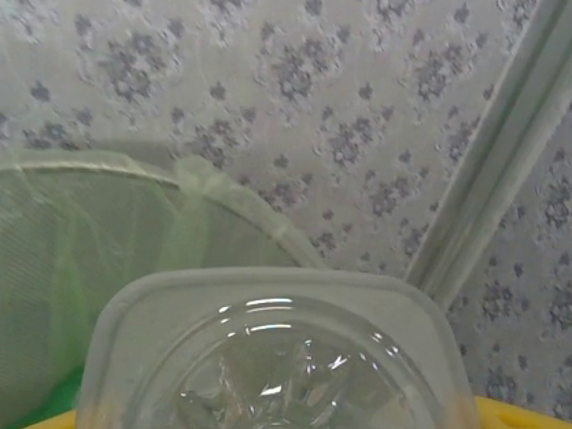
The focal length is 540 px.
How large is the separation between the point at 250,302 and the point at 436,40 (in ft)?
1.216

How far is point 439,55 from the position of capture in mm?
413

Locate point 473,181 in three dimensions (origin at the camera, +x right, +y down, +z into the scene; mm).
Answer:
(175, -31, 501)

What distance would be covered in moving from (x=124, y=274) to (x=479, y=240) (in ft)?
1.172

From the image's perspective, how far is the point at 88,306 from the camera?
34.6 cm

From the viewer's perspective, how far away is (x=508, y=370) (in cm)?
51.5

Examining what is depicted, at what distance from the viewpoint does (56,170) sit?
11.06 inches

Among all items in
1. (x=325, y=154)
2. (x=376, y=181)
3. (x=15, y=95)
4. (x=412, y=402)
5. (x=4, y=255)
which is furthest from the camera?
(x=376, y=181)

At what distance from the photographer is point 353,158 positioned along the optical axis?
0.460 metres

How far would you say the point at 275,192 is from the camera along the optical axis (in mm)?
462

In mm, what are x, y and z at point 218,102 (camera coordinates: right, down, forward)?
(-48, -81, 386)

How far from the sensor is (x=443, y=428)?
0.259 ft

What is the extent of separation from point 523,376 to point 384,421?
1.584ft

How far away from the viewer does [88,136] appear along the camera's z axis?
374 mm

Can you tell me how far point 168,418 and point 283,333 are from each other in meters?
0.021

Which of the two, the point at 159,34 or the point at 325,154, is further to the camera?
the point at 325,154

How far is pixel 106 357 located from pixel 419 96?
1.310 ft

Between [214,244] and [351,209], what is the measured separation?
241mm

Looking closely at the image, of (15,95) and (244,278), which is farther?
(15,95)

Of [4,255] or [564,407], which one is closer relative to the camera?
[4,255]

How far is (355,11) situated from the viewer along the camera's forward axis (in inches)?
14.49

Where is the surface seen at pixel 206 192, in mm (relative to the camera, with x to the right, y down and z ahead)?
(-41, -11, 275)

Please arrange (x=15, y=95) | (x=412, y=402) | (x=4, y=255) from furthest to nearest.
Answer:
(x=15, y=95)
(x=4, y=255)
(x=412, y=402)
